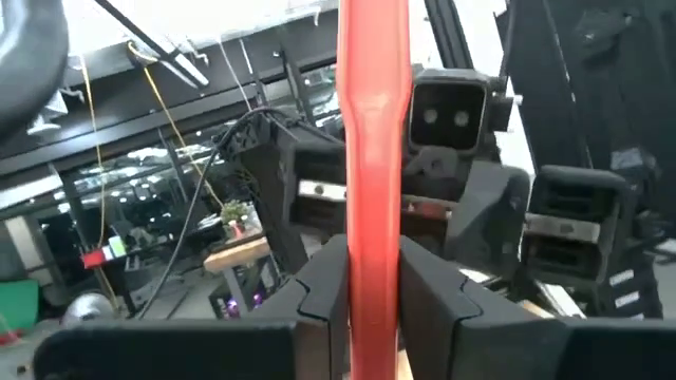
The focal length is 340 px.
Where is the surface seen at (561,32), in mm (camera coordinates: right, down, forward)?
(1333, -971, 2038)

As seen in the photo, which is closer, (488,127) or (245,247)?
(488,127)

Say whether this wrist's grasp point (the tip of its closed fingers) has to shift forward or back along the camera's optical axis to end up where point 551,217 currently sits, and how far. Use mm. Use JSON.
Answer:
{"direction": "forward", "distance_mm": 70}

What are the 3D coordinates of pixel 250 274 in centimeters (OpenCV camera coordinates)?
(-64.1, 58.7, 244.9)

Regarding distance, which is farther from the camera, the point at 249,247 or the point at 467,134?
the point at 249,247

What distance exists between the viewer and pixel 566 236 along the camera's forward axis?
0.578 feet

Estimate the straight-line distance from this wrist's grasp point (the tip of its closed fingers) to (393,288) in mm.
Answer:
23

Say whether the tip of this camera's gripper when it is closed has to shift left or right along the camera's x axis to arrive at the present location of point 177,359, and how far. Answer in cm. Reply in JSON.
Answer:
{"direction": "left", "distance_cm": 2.7}

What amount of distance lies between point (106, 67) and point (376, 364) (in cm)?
495.3

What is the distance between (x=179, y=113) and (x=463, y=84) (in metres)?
4.537

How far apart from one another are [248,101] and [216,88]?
16.78 inches

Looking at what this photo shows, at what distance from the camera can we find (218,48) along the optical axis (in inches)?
163.73

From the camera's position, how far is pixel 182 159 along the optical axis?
4168mm

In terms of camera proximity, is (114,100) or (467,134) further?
(114,100)

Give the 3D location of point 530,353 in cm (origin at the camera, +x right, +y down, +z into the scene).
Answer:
(2.2, 1.9, 4.0)

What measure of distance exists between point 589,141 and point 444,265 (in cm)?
265.9

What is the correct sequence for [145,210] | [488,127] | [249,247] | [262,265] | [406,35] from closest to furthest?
[406,35]
[488,127]
[249,247]
[262,265]
[145,210]

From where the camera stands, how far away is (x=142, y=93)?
161.59 inches

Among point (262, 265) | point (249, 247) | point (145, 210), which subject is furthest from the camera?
point (145, 210)

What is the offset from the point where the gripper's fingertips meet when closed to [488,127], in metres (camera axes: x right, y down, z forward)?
(0.075, -0.057, 0.086)

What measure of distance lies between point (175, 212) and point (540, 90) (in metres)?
3.783

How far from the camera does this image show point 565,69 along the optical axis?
2.119 metres

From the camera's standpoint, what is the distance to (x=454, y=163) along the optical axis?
196 millimetres

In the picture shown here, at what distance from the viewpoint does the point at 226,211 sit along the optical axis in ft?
7.102

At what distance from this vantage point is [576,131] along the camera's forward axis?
88.42 inches

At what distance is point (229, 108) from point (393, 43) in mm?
4483

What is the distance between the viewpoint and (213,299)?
2.414m
